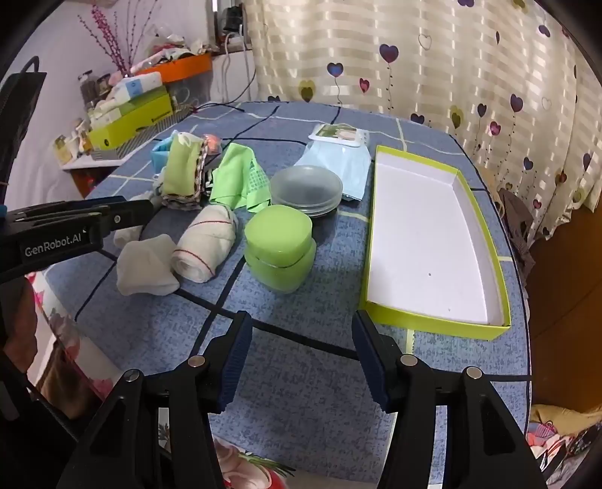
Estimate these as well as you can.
Query: Where along the depth axis is the green box at (433,241), counting from the camera (millimetres)? Digits only.
Result: 243
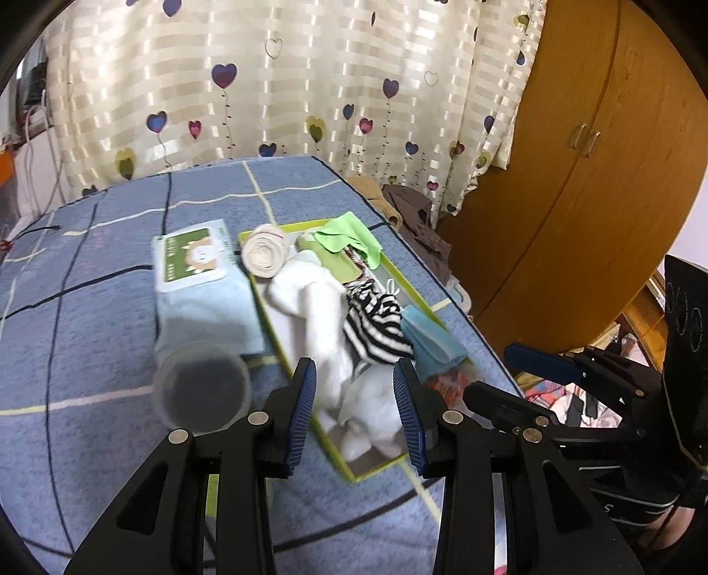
Query: Where along the depth axis is the pale blue tissue pack at (199,283), counting from the camera (millimetres)? Digits only.
Result: 187
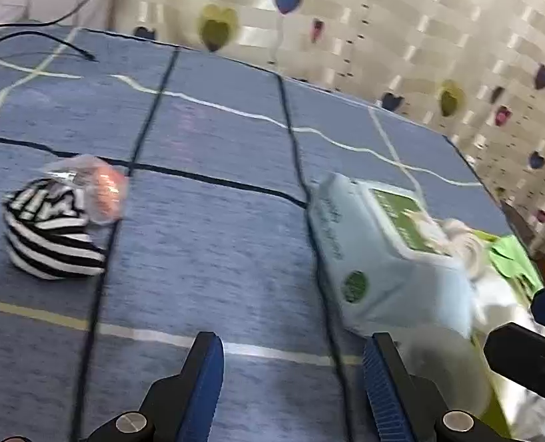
Query: Where along the depth axis is the surface at (427,286), counting from the camera (millimetres)? Digits only.
Result: 267
